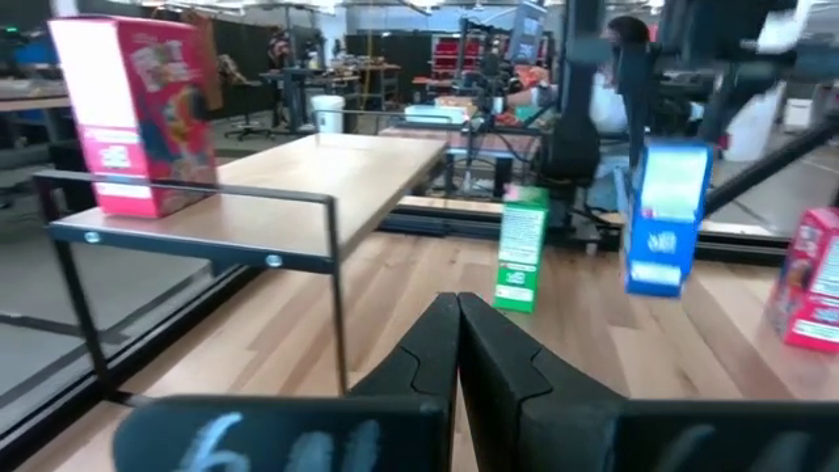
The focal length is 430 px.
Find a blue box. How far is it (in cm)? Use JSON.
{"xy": [662, 227], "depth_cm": 32.8}
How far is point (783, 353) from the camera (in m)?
0.403
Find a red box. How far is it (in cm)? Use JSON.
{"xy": [802, 310], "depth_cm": 39.8}
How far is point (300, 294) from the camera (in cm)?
49.0
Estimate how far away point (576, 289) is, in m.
0.515
